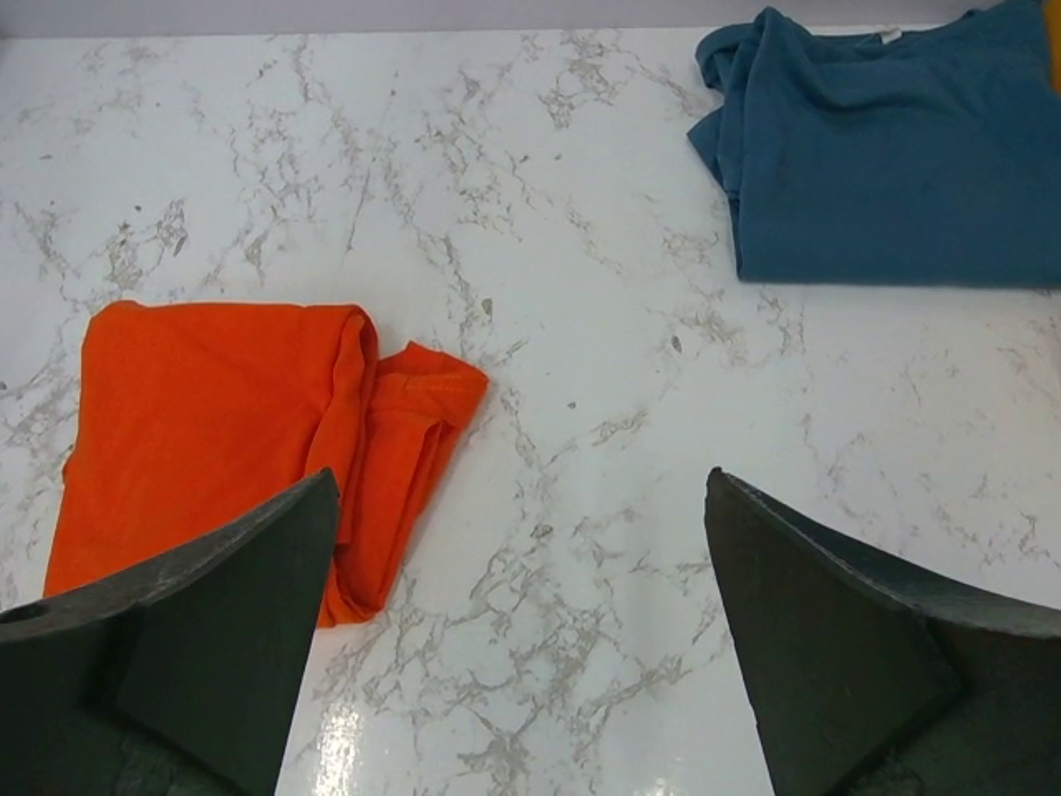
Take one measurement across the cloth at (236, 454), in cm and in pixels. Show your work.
Actual span: about 20.9 cm
Endpoints: (79, 436), (438, 478)
Span in pixels = sqrt((438 - 79)^2 + (478 - 436)^2) = 361 px
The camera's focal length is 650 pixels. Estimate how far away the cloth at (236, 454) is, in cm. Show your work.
Depth = focal length * actual span / span in pixels = 650 * 20.9 / 361 = 37.6 cm
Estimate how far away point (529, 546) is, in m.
0.36
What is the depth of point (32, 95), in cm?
59.9
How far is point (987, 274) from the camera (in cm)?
40.6
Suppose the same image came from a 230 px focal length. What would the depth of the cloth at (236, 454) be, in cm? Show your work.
Depth = focal length * actual span / span in pixels = 230 * 20.9 / 361 = 13.3 cm
